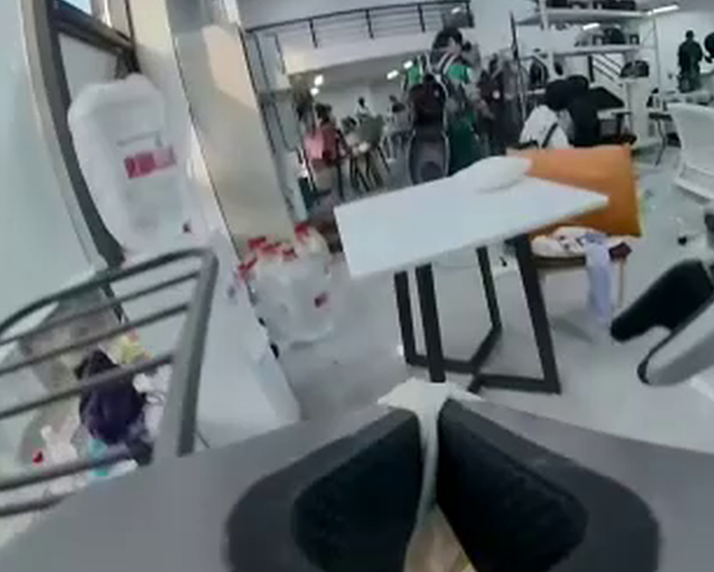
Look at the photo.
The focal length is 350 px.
Which is further into the scene, the point at [549, 295] or the point at [386, 267]? The point at [549, 295].
Which has the lower depth value, the point at [227, 365] or the point at [159, 61]? The point at [227, 365].
For the point at [134, 199] and the point at [374, 400], which is farther from the camera? The point at [374, 400].
In this picture, how far from the camera is the point at [201, 309] in cm? 38.5 cm.
Between the point at [549, 295] and the point at [386, 267], what's the distance in cm? 130.9 cm.
In three-dimensional space, how far apart are the point at [201, 309] and the point at [374, 400] in cm? 117.6 cm.
Estimate the real-world distance between the point at [134, 199] and the point at [227, 365]. Answer in cm. 53.2 cm.
